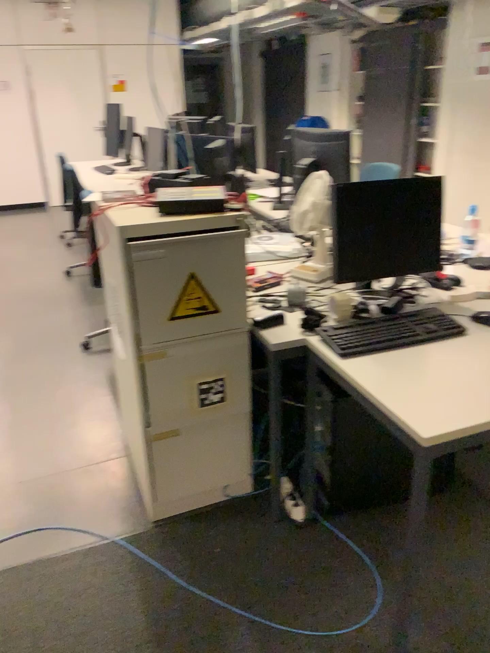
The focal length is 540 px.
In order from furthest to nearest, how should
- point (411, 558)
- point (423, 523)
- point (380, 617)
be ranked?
point (423, 523)
point (411, 558)
point (380, 617)

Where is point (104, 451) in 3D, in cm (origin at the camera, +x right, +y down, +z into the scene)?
(-62, 59, 242)

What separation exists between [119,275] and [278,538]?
3.51 ft

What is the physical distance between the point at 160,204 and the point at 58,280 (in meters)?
3.26

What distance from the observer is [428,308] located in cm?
192

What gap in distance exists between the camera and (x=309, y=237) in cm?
217

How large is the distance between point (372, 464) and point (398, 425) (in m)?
0.80

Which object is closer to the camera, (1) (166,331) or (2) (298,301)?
(1) (166,331)

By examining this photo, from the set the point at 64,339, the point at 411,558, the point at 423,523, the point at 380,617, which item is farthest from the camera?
the point at 64,339

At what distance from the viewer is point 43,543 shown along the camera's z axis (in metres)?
1.93

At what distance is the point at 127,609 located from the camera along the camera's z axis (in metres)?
1.67

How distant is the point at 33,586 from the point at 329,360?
1.20m

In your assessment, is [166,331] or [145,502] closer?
[166,331]

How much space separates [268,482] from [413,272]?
1.00 meters

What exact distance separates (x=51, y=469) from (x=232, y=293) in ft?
3.93

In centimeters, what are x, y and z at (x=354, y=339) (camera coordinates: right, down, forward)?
(34, 6, 167)

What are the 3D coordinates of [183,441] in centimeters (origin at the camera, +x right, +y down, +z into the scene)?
(-21, 44, 193)

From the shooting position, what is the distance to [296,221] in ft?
7.23

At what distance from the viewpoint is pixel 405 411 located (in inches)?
52.7

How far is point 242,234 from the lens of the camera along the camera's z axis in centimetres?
175

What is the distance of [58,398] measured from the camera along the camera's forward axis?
2.84 meters

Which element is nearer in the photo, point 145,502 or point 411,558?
point 411,558

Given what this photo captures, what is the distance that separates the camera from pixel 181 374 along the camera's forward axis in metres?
1.79
